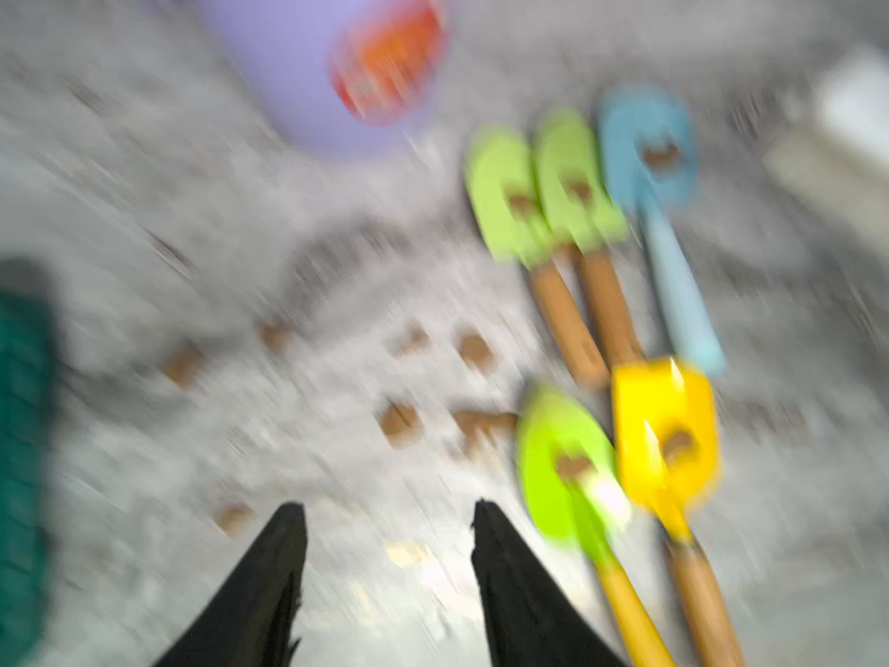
[request] To bring the brown wooden handle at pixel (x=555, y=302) and the gripper together by moving only the gripper, which way should it go in the camera view: right or left?
[reply] Right
[request] After applying np.flipud to the image, which would appear higher, the leaf-shaped green trowel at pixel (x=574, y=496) or the brown wooden handle?
[reply] The leaf-shaped green trowel
[request] If the gripper swept sideways toward the leaf-shaped green trowel, which of its sides, left or right, would the gripper reach first, as seen from the camera?
[reply] Left
[request] If the photo were read like a map with north at the top, which of the leaf-shaped green trowel or the brown wooden handle would be further north?
[reply] The brown wooden handle
